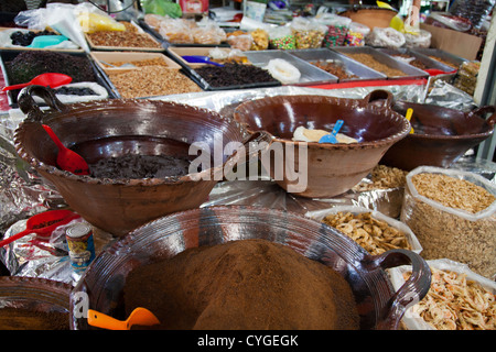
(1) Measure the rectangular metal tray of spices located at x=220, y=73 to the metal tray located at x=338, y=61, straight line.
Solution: 0.73 meters
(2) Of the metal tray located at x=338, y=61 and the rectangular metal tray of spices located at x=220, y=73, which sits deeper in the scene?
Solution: The metal tray
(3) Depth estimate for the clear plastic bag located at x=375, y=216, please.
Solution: 1.19 meters
